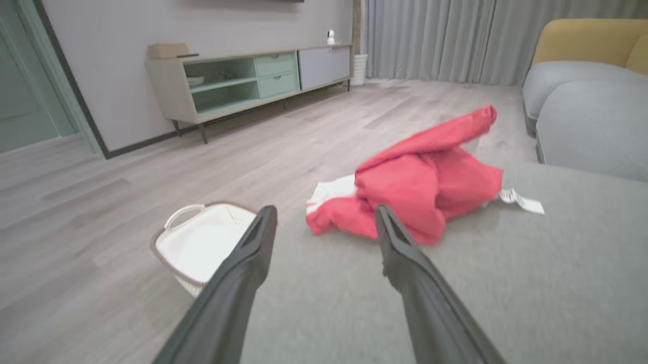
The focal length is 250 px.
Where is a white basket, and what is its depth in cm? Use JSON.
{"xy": [192, 245], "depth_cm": 66.9}
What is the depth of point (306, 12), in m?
2.370
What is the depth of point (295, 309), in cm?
20.7
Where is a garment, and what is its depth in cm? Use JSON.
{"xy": [423, 177], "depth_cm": 24.6}
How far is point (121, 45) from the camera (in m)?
1.366
